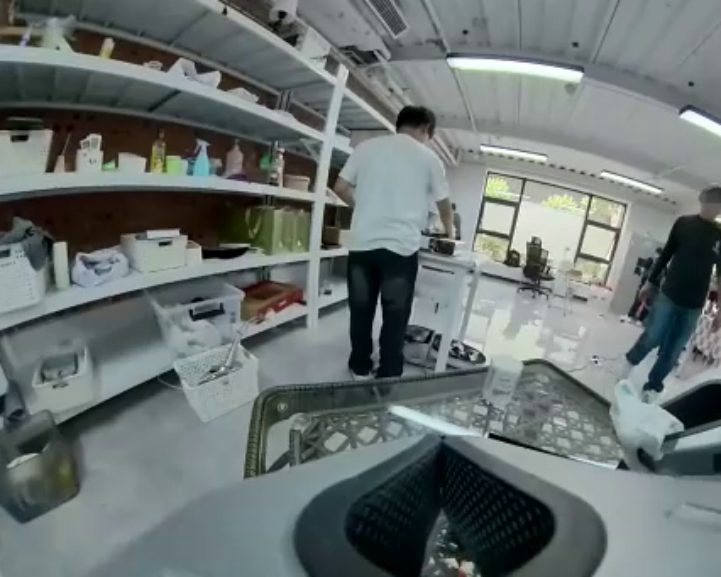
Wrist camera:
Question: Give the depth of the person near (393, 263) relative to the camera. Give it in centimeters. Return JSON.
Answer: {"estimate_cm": 125.7}

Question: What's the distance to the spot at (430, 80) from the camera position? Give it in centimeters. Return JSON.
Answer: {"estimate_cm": 277.8}

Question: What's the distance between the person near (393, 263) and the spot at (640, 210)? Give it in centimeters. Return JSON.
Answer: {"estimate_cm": 602.7}

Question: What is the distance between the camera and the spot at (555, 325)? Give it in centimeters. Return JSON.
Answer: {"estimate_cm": 263.2}

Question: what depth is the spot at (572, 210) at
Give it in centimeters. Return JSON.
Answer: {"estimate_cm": 403.0}

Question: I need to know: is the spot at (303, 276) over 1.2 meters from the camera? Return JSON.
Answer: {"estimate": true}

